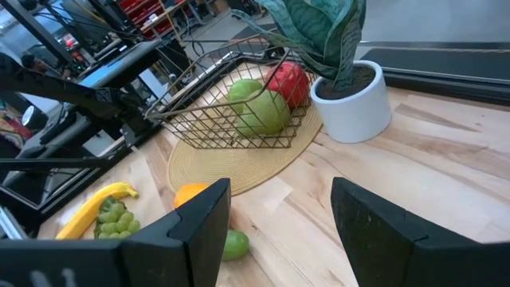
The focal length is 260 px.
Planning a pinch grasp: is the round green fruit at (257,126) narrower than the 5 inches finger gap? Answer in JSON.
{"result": true}
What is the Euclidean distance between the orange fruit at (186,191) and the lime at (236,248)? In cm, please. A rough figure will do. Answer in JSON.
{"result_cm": 12}
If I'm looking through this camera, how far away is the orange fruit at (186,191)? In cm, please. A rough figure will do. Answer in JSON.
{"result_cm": 38}
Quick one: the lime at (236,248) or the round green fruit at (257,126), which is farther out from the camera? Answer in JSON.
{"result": "round green fruit"}
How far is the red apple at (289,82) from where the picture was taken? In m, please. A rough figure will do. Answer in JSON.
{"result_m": 0.46}
